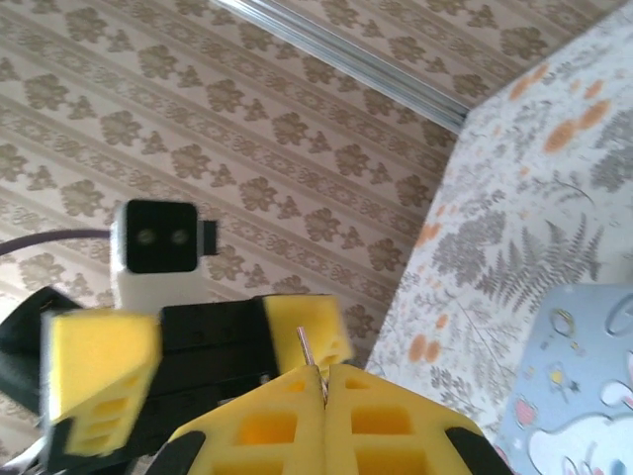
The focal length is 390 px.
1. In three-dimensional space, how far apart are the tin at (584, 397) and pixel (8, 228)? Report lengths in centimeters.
About 80.7 centimeters, straight-line.
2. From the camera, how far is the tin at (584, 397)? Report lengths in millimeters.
Looks like 186 millimeters.
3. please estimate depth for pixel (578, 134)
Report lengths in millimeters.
Approximately 396 millimeters.
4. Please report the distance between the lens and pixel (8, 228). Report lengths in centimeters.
The depth is 64.6 centimeters.
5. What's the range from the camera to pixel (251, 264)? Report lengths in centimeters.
Pixel (251, 264) sits about 71.6 centimeters away.
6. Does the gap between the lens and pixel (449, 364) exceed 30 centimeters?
Yes.
